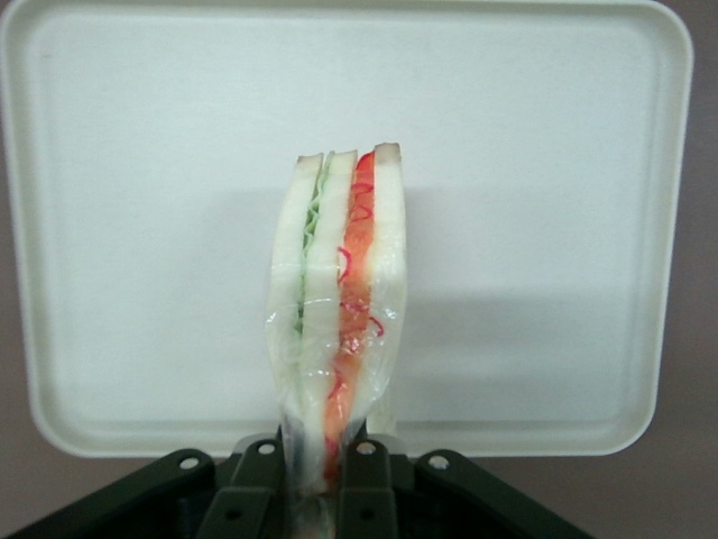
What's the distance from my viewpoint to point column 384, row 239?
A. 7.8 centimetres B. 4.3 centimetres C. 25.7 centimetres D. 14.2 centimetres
D
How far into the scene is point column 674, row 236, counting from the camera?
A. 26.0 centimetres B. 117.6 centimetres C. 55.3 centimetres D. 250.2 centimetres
A
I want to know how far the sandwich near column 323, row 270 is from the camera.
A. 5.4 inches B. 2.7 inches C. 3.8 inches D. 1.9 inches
A
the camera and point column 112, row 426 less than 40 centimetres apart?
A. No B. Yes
B
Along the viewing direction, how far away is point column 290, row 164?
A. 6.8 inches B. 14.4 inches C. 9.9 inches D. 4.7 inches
C
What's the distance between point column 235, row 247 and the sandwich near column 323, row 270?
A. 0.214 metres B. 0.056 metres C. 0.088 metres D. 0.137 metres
D
